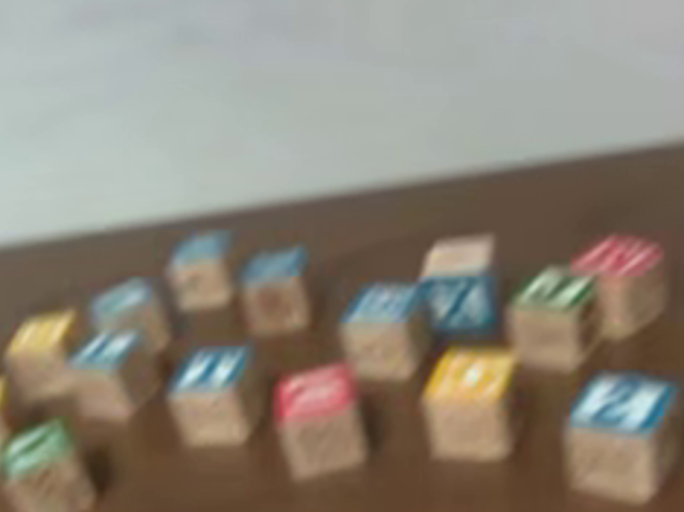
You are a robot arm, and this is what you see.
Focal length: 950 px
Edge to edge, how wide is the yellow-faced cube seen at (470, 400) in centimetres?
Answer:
3.3 cm
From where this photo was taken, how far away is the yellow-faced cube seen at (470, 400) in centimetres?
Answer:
35.6 cm
